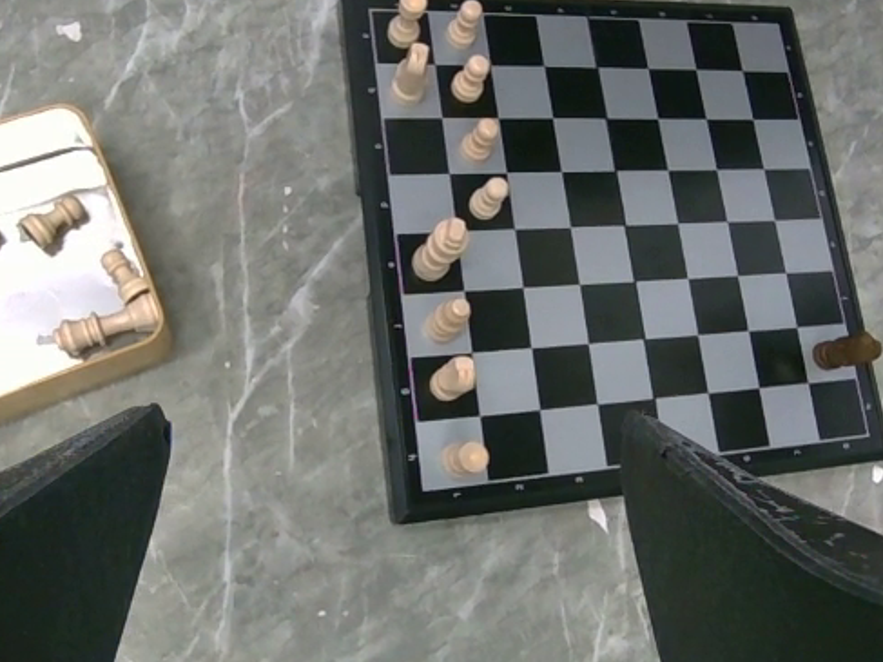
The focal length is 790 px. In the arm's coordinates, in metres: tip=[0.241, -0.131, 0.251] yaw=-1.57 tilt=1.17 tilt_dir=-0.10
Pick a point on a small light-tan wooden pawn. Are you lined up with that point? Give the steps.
Small light-tan wooden pawn: pixel (450, 385)
Spot straight below the gripper: (292, 500)
Gap right in the picture ≈ 0.065 m
Gap up in the picture ≈ 0.051 m
Picture right, in the arm's axes = (cos(yaw), sin(yaw)) = (cos(-1.57), sin(-1.57)) = (0.001, -1.000)
Picture up, in the arm's axes = (-sin(yaw), cos(yaw)) = (1.000, 0.001)
Move = gap right · picture right + gap up · picture up = 0.065 · (0.001, -1.000) + 0.051 · (1.000, 0.001) = (0.051, -0.065) m
New position = tip + move = (0.241, -0.131) + (0.051, -0.065) = (0.292, -0.196) m
Distance to move = √(0.051² + (-0.065)²) = 0.083 m
Lined up (within 0.02 m)? 0.083 ≥ 0.02, so no
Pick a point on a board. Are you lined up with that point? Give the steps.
Board: pixel (653, 278)
Spot straight below the gripper: (292, 500)
Gap right in the picture ≈ 0.184 m
Gap up in the picture ≈ 0.121 m
Picture right, in the arm's axes = (cos(yaw), sin(yaw)) = (cos(-1.57), sin(-1.57)) = (0.001, -1.000)
Picture up, in the arm's axes = (-sin(yaw), cos(yaw)) = (1.000, 0.001)
Move = gap right · picture right + gap up · picture up = 0.184 · (0.001, -1.000) + 0.121 · (1.000, 0.001) = (0.121, -0.184) m
New position = tip + move = (0.241, -0.131) + (0.121, -0.184) = (0.362, -0.315) m
Distance to move = √(0.121² + (-0.184)²) = 0.220 m
Lined up (within 0.02 m)? 0.220 ≥ 0.02, so no
